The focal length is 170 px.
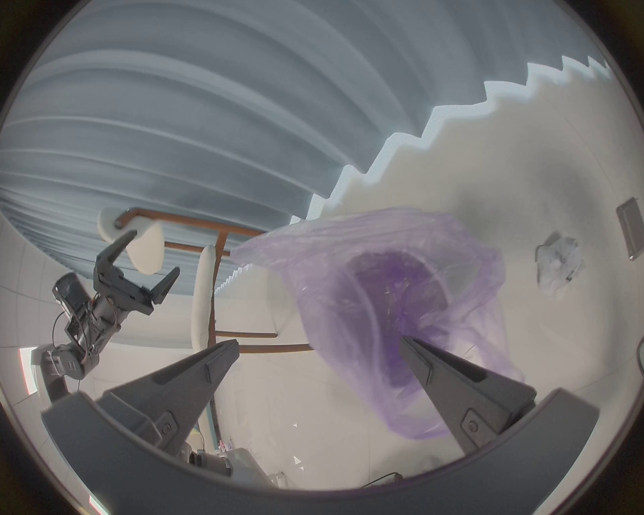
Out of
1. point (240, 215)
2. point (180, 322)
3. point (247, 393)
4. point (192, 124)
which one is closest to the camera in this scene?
point (192, 124)

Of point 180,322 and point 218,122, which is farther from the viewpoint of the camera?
point 180,322

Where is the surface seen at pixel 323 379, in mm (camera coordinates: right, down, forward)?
(10, 495, 620)

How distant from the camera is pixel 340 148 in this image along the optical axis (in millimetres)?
461

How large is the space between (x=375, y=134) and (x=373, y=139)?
2.0 cm

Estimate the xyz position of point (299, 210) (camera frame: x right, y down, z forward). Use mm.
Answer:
(-101, -216, 766)

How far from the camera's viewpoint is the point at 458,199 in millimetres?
348

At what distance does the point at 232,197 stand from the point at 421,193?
0.739 m

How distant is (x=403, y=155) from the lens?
476 mm

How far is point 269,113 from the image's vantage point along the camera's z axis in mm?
402

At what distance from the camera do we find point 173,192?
1.856 feet

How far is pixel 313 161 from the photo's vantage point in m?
0.563

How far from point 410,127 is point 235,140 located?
0.515 meters

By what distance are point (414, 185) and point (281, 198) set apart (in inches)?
19.93

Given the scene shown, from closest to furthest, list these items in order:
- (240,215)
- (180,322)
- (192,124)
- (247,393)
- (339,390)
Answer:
(192,124), (339,390), (240,215), (247,393), (180,322)

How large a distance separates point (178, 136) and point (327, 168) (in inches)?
19.63

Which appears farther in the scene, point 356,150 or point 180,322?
point 180,322

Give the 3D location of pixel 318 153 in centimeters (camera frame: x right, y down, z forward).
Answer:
(-1.0, -36.8, 55.9)

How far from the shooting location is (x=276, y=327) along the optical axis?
0.955m

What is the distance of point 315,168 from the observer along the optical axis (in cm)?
58.3

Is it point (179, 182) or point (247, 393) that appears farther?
point (247, 393)

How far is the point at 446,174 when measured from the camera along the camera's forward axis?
0.372m

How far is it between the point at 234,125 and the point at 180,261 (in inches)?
57.22
